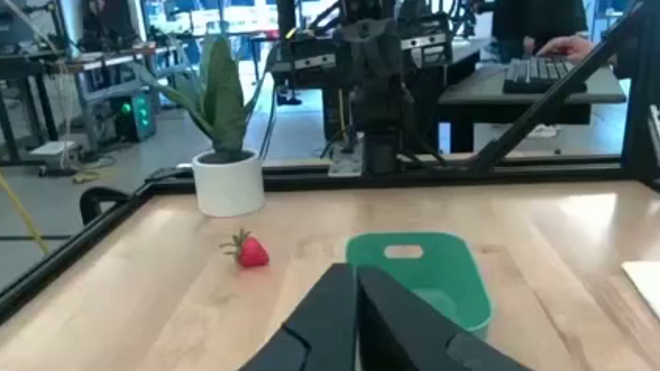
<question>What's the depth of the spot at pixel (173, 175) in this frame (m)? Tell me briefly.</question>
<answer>Roughly 0.83 m.</answer>
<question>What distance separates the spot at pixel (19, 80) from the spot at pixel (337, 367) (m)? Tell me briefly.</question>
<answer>I get 4.80 m.</answer>
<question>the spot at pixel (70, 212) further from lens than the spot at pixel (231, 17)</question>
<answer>Nope.</answer>
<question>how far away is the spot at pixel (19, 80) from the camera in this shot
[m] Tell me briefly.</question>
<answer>I'd say 4.04 m.</answer>
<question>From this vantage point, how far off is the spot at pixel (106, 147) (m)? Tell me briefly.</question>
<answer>It's roughly 4.66 m from the lens.</answer>
